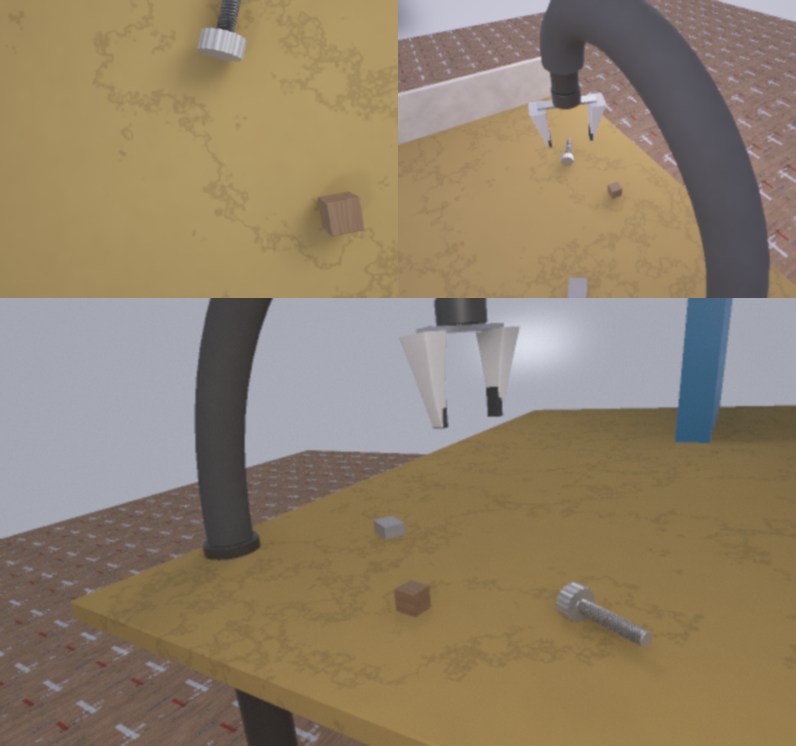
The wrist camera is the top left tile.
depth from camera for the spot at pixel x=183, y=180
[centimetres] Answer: 32.6
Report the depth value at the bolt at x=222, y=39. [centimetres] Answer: 27.8
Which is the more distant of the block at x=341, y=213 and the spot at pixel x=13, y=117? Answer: spot at pixel x=13, y=117
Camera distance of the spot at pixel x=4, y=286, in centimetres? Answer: 34.5
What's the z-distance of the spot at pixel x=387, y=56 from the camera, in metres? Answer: 0.305
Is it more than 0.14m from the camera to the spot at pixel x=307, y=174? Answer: yes
